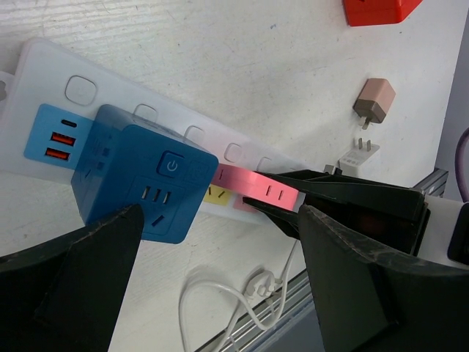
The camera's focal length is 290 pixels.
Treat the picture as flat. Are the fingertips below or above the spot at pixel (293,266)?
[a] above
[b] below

[a]

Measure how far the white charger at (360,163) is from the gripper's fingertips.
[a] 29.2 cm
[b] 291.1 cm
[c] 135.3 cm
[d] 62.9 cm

[a]

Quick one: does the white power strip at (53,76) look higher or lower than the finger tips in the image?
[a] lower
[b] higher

[b]

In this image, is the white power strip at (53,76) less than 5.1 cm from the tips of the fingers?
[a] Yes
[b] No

[b]

